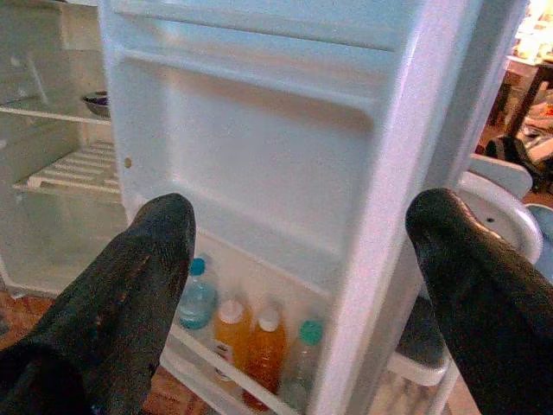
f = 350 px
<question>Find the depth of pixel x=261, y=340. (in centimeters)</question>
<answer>50</answer>
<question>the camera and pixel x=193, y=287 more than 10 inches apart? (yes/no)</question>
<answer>Yes.</answer>
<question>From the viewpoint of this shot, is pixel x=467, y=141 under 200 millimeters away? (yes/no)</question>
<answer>No.</answer>
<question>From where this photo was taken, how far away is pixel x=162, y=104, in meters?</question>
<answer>0.46</answer>
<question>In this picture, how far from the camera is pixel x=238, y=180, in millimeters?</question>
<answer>438</answer>
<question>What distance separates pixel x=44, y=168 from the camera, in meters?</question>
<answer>0.82</answer>
